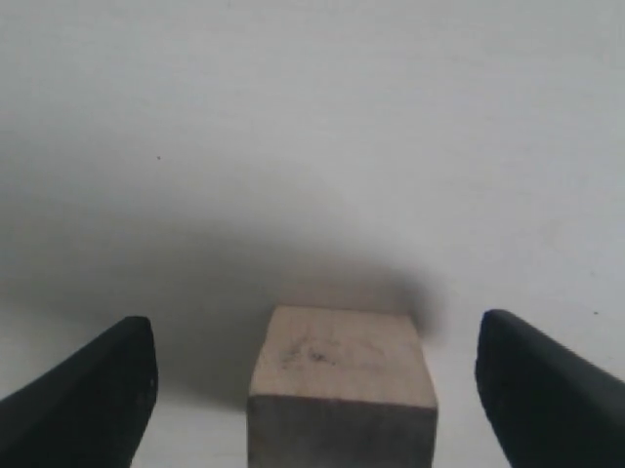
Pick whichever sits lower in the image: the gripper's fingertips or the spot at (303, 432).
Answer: the spot at (303, 432)
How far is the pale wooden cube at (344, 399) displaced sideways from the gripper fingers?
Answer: right: 5 millimeters
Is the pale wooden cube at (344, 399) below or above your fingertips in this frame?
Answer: below
